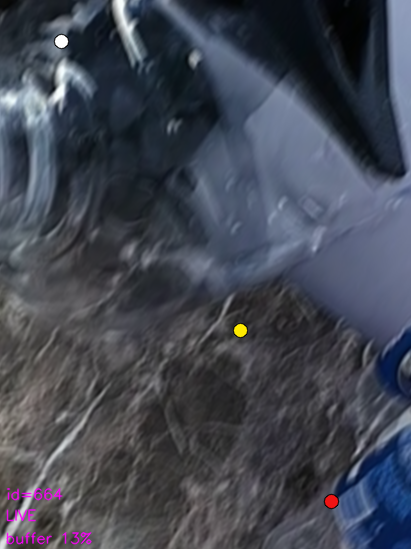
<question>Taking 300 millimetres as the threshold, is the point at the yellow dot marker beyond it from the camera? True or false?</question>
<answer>true</answer>
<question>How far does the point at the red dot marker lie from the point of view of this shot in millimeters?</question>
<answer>363 millimetres</answer>
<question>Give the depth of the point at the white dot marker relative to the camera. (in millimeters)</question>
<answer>95 millimetres</answer>
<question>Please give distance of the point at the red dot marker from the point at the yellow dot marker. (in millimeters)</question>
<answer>239 millimetres</answer>
